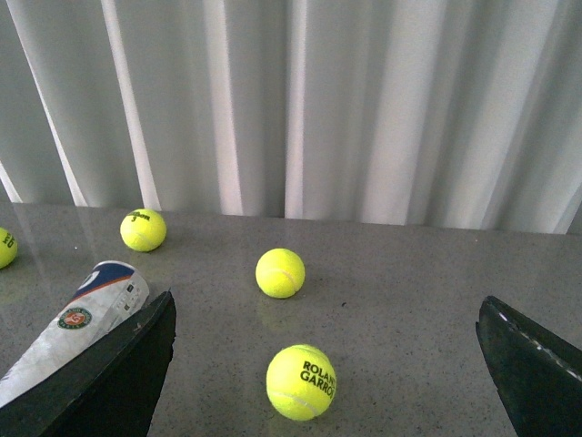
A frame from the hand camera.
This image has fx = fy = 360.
The fingertips would draw level with the can after a forward move of 7.7 inches.
The side of the gripper that the can is on is the left.
